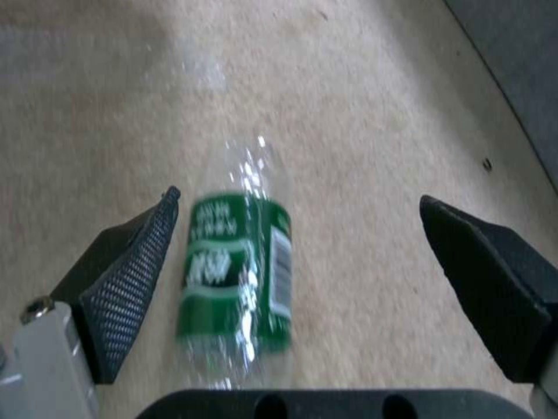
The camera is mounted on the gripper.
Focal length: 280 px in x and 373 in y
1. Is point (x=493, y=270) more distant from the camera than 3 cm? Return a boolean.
True
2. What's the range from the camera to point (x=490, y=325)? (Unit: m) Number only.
0.083
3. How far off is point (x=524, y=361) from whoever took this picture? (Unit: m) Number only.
0.072
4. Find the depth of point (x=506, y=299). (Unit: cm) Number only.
7.7
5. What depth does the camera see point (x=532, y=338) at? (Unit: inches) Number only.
2.8
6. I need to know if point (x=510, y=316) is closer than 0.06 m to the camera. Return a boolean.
False
